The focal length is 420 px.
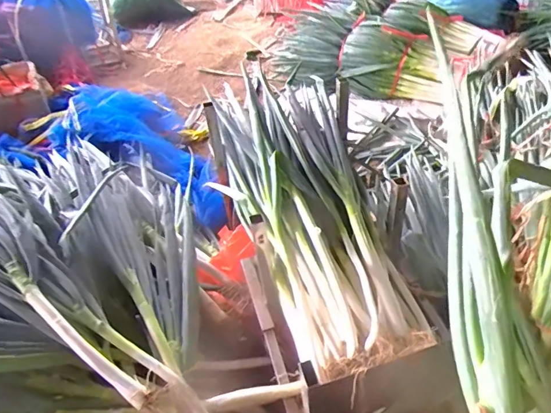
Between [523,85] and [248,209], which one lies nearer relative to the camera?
[248,209]

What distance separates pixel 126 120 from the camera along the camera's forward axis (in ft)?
5.245

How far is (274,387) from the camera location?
2.449 ft

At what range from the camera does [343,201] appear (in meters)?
0.846

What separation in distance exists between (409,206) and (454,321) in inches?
26.20

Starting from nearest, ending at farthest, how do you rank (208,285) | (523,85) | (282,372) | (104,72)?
1. (282,372)
2. (208,285)
3. (523,85)
4. (104,72)

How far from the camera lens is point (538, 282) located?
0.761m

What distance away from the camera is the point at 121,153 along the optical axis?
1.556 meters

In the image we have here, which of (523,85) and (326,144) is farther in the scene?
(523,85)

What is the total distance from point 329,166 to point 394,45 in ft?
3.238

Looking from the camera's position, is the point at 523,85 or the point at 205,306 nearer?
the point at 205,306

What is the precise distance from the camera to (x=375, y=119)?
1.617 meters

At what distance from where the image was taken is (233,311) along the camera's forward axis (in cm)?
91.6

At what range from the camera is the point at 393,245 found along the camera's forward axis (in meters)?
0.923

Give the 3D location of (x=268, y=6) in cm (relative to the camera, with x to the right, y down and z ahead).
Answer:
(-3.5, -111.0, 236.5)

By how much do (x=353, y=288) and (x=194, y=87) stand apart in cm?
157.3

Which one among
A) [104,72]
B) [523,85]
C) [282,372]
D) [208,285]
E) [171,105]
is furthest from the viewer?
[104,72]

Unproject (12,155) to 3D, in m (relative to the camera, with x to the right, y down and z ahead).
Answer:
(-0.945, -0.184, 1.605)

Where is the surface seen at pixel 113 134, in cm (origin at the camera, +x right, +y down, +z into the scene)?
(-56.4, -25.4, 153.3)

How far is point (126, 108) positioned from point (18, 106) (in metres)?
0.687

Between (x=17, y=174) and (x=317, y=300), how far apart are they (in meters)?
1.050

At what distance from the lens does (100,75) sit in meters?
2.096

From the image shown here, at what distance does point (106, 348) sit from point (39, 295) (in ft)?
0.561
